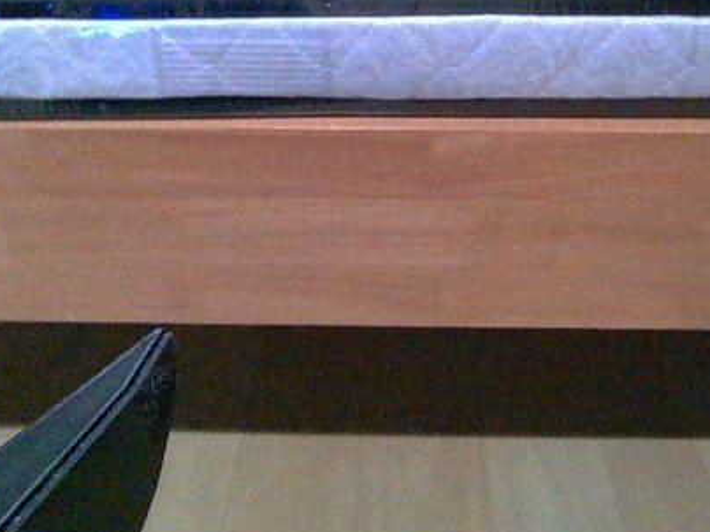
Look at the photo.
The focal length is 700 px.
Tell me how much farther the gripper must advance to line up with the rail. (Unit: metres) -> 0.334 metres.
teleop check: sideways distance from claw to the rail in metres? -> Left by 0.007 metres.
